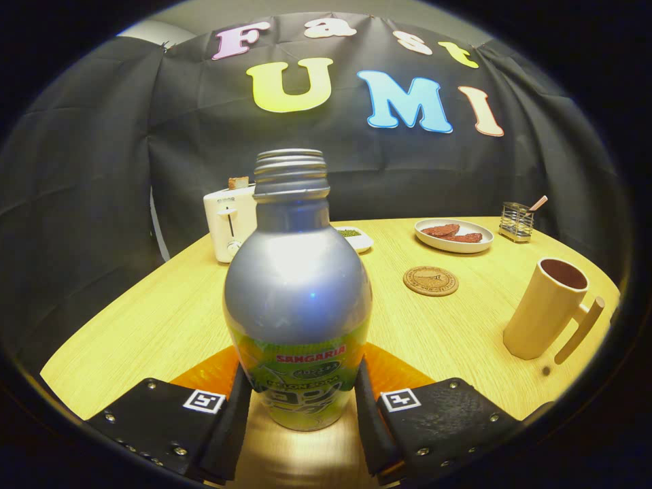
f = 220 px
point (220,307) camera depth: 0.256 m.
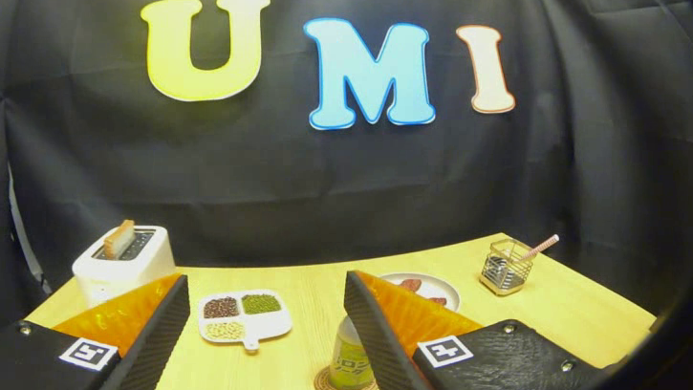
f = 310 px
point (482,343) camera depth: 0.083 m.
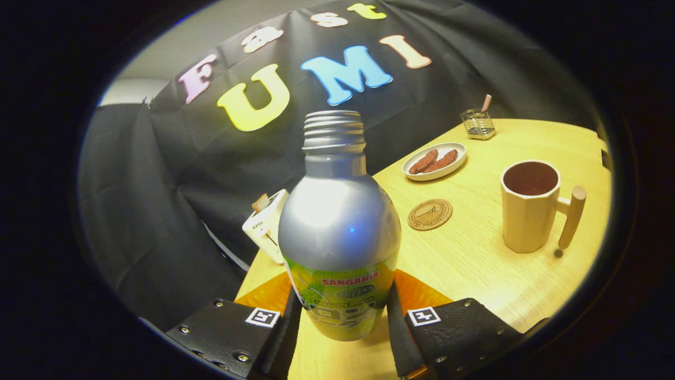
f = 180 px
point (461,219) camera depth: 0.243 m.
